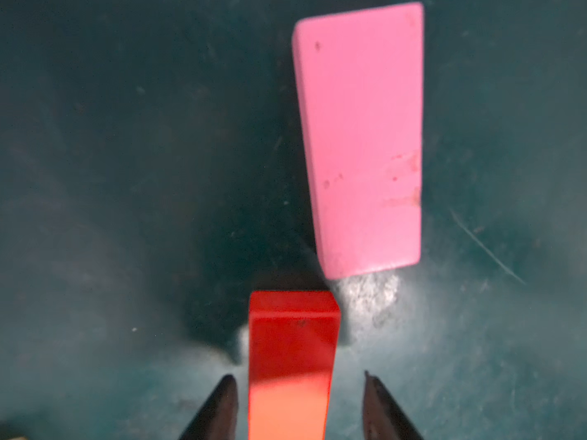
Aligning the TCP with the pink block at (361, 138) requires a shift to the right.
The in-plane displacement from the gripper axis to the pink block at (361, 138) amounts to 14 mm to the right and 78 mm up.
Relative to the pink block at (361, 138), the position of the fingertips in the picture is lower.
